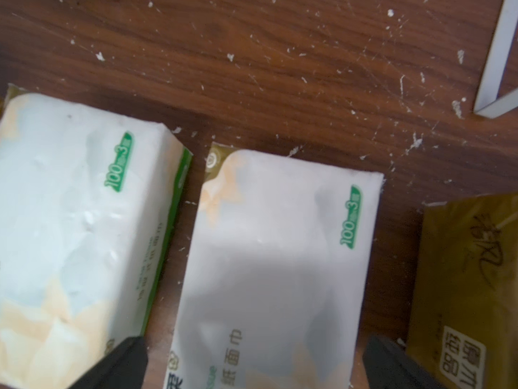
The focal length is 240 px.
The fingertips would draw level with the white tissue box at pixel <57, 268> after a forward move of 3 cm.
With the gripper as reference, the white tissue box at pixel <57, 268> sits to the left.
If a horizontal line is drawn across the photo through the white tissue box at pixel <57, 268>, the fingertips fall below it.
